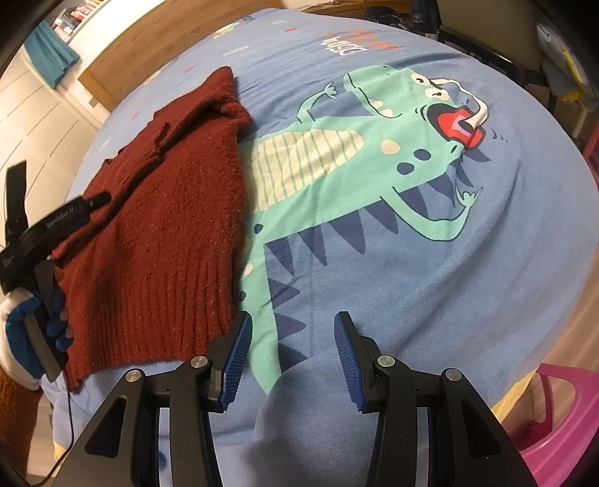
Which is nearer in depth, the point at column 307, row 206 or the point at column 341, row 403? the point at column 341, row 403
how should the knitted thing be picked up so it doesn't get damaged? grip a thick fold of the fabric gently and lift slowly so the knit doesn't snag or stretch.
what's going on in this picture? a rust-red knit garment is laid out on a blue bed cover with a cartoon green dinosaur, while a gloved hand holds a black device at the left and black gripper jaws reach in from the bottom.
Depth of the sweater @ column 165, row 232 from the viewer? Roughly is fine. 7 inches
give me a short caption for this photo red knitwear on a dinosaur bedspread
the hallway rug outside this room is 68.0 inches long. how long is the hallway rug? the hallway rug is 68.0 inches long.
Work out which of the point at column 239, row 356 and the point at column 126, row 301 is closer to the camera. the point at column 239, row 356
